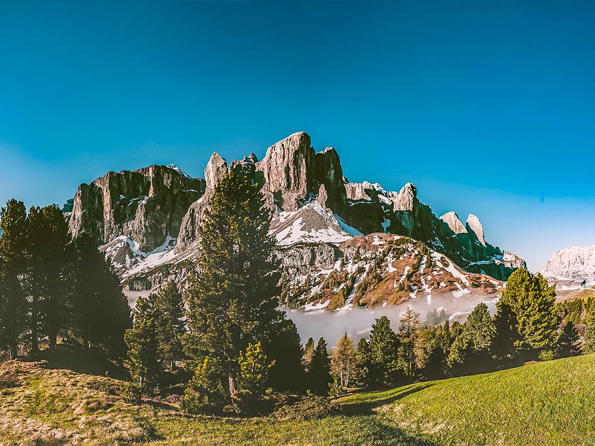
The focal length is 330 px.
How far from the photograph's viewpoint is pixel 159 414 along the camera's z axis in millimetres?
22141

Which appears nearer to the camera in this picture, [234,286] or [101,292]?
[234,286]

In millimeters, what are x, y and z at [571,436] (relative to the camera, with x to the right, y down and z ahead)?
(12900, 10056, 15406)

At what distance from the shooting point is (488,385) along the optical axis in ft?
82.1

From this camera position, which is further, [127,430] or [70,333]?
[70,333]

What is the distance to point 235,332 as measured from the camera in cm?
2497

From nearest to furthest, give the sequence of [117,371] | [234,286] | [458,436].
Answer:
[458,436] < [234,286] < [117,371]

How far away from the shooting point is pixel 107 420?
2039cm

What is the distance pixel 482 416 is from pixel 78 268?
41442 millimetres

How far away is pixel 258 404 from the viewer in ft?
76.5

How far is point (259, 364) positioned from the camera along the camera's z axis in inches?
877

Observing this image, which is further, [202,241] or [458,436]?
[202,241]

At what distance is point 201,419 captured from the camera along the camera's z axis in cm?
2138

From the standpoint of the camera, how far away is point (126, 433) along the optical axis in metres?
18.8

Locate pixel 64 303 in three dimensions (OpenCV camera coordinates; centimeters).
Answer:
(-2522, 866, 3544)

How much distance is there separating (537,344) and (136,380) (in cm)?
4997

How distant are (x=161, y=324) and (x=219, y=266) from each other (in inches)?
1017

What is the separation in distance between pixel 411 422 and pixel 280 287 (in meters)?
14.2

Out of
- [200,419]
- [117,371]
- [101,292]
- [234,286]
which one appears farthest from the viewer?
[101,292]

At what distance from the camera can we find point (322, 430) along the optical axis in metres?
20.2

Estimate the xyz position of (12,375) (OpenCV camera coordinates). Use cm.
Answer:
(-2285, 1225, 2625)

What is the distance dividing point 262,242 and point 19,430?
60.5 feet

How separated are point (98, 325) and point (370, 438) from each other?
109 ft
